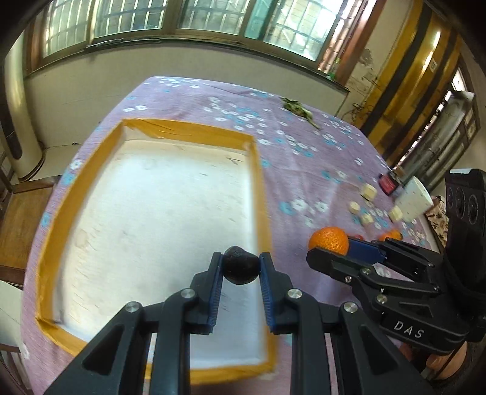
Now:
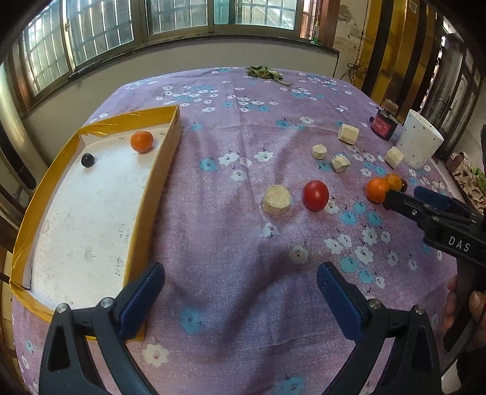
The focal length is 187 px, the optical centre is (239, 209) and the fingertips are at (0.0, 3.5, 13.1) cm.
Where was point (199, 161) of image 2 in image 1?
[278, 203]
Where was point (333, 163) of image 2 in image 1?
[362, 219]
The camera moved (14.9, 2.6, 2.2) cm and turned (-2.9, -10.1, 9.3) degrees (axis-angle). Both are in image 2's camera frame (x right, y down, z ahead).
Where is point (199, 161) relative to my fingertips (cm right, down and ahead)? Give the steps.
In image 1: (278, 203)
Lens distortion: small
Without the rotation = (278, 203) rotated by (2.9, 10.1, -9.3) degrees = (312, 184)
Disparity in x = 312 - 199 = 113 px
Pixels from centre = 312 - 239 = 73 px
Depth = (focal length * move right - pixels from centre * move ahead) / disparity = (187 * 14.9 - 73 * 2.2) / 113 = (2786.3 - 160.6) / 113 = 2625.7 / 113 = 23.2 cm
Right of the camera ~ -5.3 cm
Down from the camera ~ -6.1 cm
Offset = (right, down, depth) - fingertips = (-5.3, -6.1, 23.2) - (0.0, 3.5, 13.1) = (-5.3, -9.6, 10.1) cm
Would the fingertips close on that exact spot? no
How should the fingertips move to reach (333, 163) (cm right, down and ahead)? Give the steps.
In image 1: (362, 219)
Lens distortion: too large to triangulate
Depth by eye ~ 22.7 cm
Right of the camera ~ 12.8 cm
Down from the camera ~ -6.3 cm
Offset = (right, down, depth) - fingertips = (12.8, -6.3, 22.7) - (0.0, 3.5, 13.1) = (12.8, -9.8, 9.6) cm
Would the fingertips close on that exact spot? no
